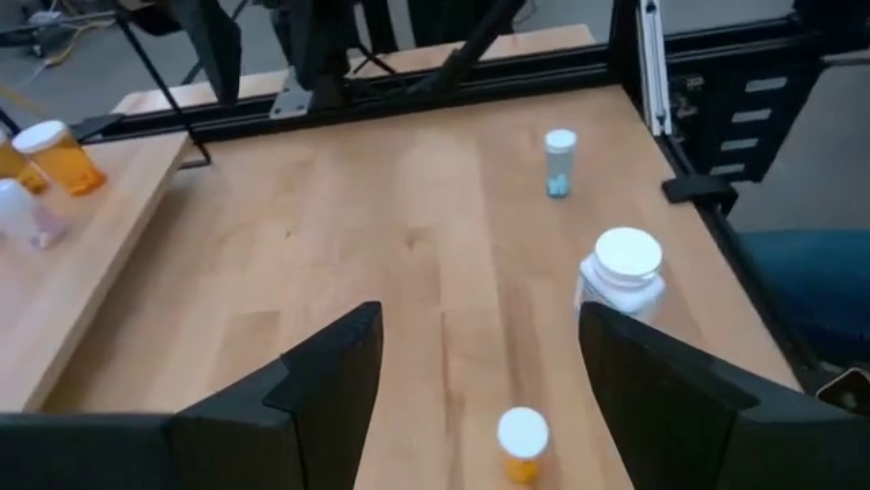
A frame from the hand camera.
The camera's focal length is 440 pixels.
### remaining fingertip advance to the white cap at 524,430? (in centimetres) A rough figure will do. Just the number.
9

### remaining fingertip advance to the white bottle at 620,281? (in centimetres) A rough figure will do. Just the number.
15

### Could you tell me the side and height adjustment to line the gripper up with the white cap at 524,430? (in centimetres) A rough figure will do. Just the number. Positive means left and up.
(-3, -11)

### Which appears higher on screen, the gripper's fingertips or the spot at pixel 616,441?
The gripper's fingertips.

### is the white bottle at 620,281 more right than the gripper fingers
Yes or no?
Yes.

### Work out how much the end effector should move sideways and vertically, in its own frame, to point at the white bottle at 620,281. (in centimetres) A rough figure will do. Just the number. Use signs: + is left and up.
(-10, -5)

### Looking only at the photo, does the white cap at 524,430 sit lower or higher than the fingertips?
Lower.

